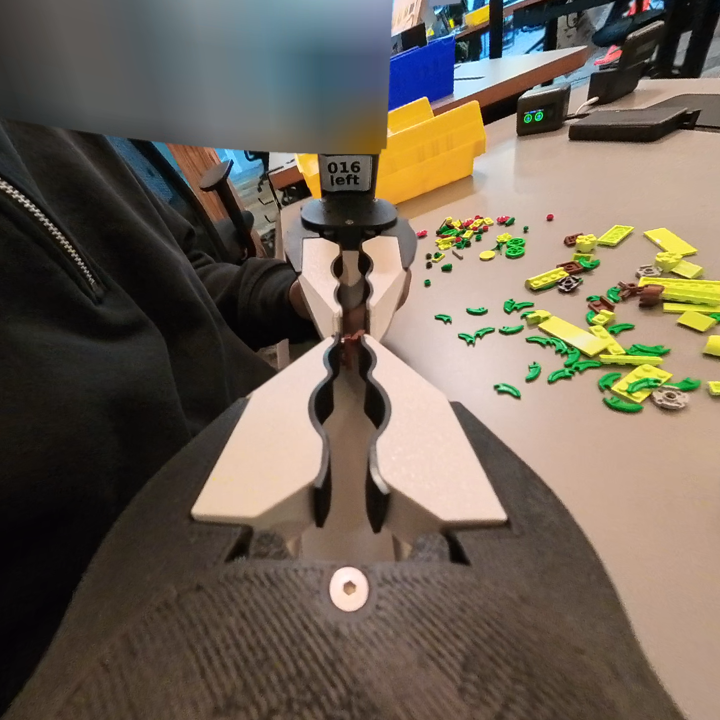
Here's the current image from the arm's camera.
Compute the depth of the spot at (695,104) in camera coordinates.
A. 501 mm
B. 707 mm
A.
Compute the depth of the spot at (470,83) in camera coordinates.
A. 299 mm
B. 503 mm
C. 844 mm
C.
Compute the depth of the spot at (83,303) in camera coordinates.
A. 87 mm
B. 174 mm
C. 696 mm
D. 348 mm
B.
